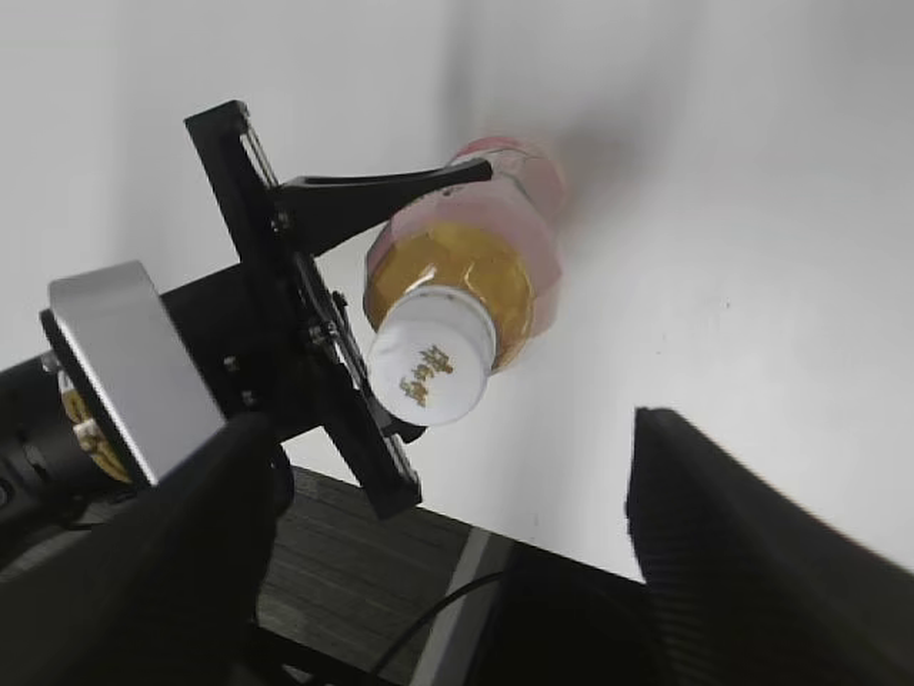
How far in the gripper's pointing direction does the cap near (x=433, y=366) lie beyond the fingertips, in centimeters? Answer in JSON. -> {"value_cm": 4.8}
